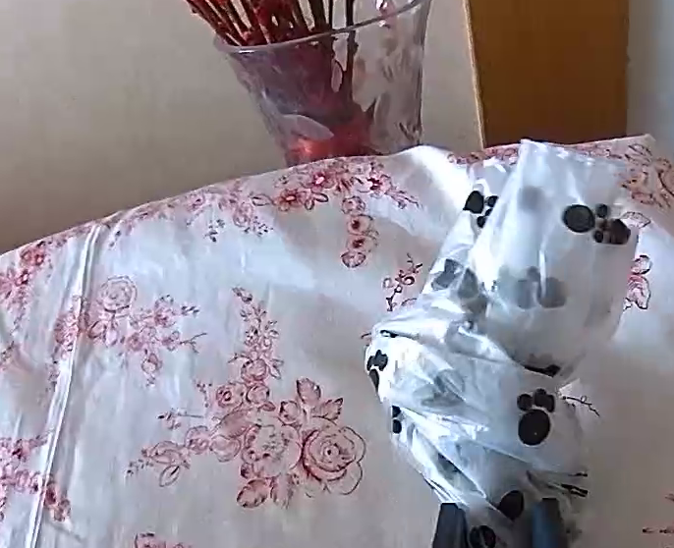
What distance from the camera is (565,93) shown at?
0.594 meters

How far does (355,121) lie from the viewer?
0.358m

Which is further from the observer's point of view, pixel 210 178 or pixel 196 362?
pixel 210 178

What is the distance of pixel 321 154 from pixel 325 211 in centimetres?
17.1

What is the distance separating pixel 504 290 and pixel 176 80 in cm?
62.7

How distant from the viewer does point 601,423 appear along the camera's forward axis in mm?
133

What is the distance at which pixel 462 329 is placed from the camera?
116 millimetres

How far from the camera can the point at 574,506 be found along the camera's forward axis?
0.363 ft

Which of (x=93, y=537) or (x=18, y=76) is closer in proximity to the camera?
(x=93, y=537)

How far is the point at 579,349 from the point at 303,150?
286 millimetres

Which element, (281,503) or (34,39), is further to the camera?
(34,39)

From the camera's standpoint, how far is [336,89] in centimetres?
34.6

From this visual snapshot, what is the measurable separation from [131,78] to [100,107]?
0.059m

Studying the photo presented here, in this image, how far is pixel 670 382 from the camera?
0.133 meters

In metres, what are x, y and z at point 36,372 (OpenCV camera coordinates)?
(-0.116, 0.031, 0.209)

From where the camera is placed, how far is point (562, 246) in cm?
11.3

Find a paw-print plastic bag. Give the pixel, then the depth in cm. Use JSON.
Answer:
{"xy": [511, 342], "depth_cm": 11.4}

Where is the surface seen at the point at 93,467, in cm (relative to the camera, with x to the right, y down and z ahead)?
(-7.8, 5.5, 17.1)
